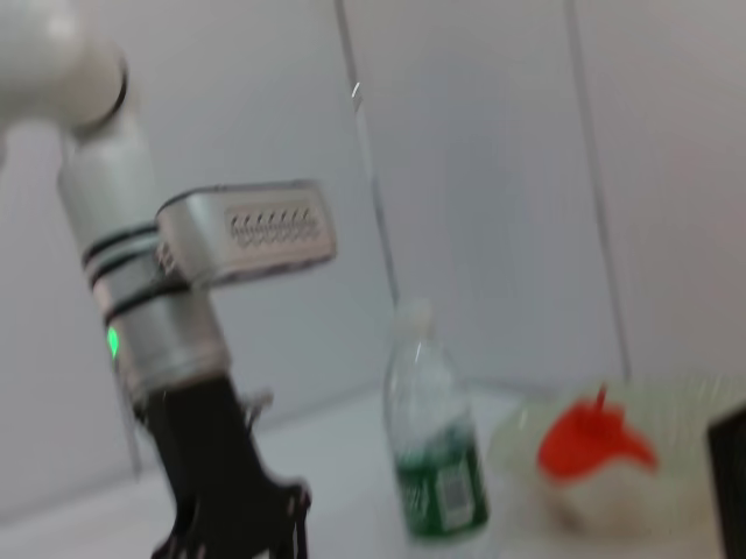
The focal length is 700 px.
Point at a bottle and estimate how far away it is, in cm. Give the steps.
Pixel: (431, 430)
Edge pixels: (387, 428), (470, 412)
Apparent size = √((470 − 387)² + (428 − 412)²) = 85 px
Actual size ≈ 5.6 cm
Distance = focal length × actual size / apparent size = 700 × 5.6 / 85 = 46.1 cm
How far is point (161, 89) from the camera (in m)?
0.88
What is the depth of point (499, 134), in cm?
81.0
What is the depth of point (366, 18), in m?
0.96
